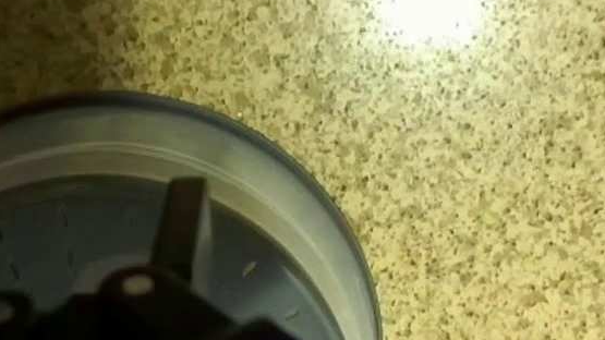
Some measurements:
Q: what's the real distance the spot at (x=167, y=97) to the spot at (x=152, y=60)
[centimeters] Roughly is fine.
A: Approximately 2 centimeters
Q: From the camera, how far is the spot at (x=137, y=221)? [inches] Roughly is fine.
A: Approximately 12 inches
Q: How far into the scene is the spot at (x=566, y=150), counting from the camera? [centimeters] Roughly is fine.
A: Approximately 41 centimeters
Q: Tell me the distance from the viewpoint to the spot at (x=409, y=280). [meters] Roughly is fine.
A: Approximately 0.40 meters
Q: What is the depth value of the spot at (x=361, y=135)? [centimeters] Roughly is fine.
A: Approximately 39 centimeters
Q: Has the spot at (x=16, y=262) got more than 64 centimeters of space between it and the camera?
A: Nope
